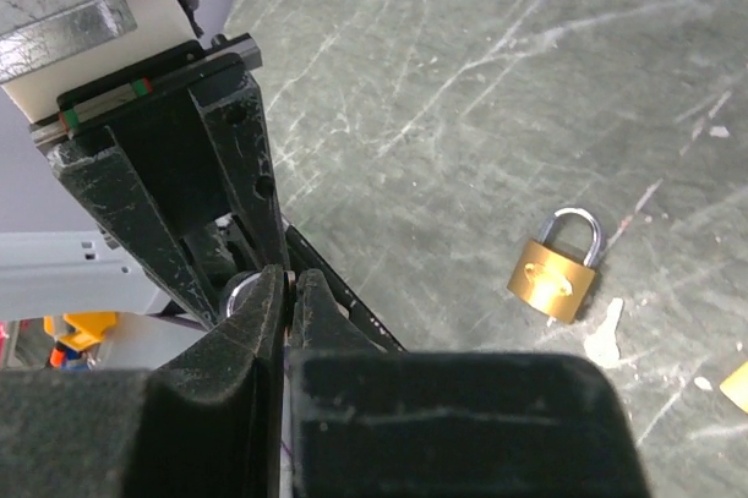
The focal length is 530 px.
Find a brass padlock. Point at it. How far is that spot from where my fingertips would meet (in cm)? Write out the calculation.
Where the fingertips would meet: pixel (298, 277), depth: about 14.9 cm
Brass padlock: pixel (552, 279), depth: about 34.6 cm
Ahead = object depth - fingertip depth = 34.6 - 14.9 = 19.7 cm
Right of the fingertips: about 15.8 cm
Down from the fingertips: about 2.7 cm
Total distance = sqrt(ahead^2 + right^2 + down^2) = sqrt(19.7^2 + 15.8^2 + 2.7^2) = 25.4 cm
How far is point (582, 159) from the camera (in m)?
0.349
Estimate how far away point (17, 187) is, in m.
0.655
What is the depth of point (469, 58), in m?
0.410
